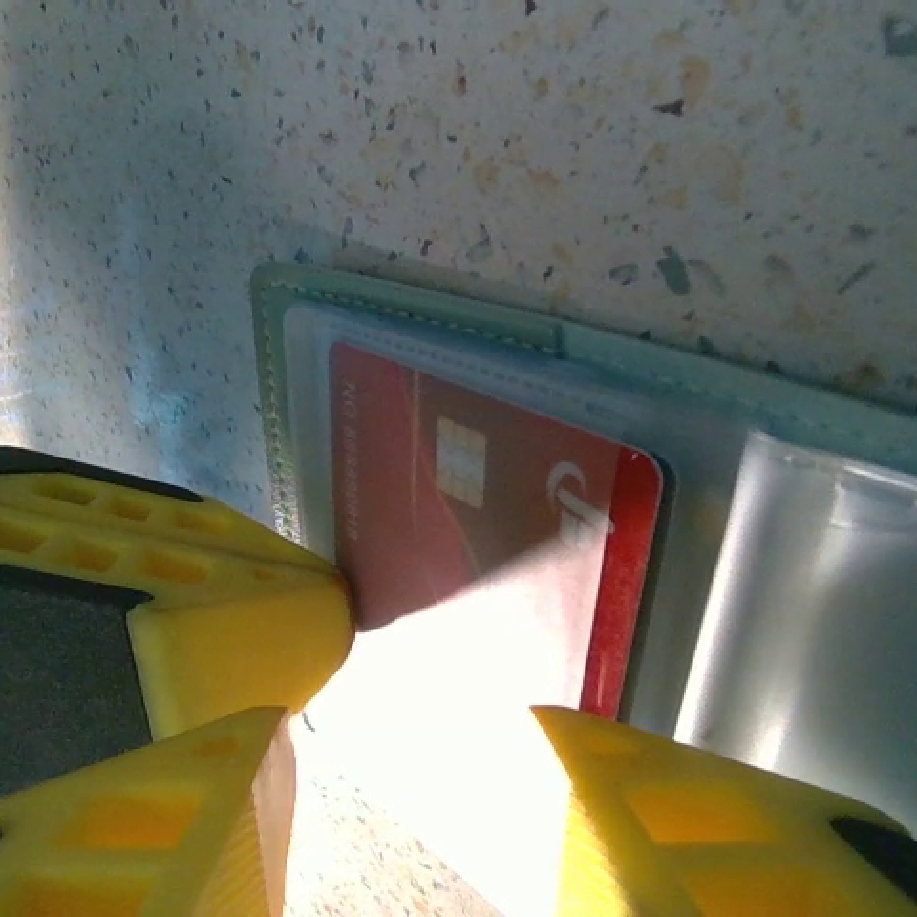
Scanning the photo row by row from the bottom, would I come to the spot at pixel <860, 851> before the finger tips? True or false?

True.

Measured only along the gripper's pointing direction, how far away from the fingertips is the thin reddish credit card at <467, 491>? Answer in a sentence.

Along where the gripper points, the separation between its tips and the thin reddish credit card at <467, 491> is 1.9 centimeters.

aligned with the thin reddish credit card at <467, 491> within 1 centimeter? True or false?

false

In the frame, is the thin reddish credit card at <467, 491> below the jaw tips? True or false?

False.

